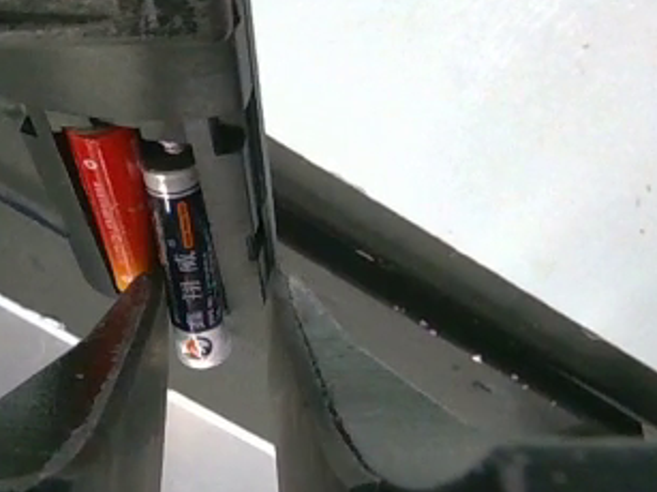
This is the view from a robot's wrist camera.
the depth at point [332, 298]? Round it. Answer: About 0.39 m.
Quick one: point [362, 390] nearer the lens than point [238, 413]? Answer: Yes.
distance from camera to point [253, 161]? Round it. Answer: About 0.13 m.
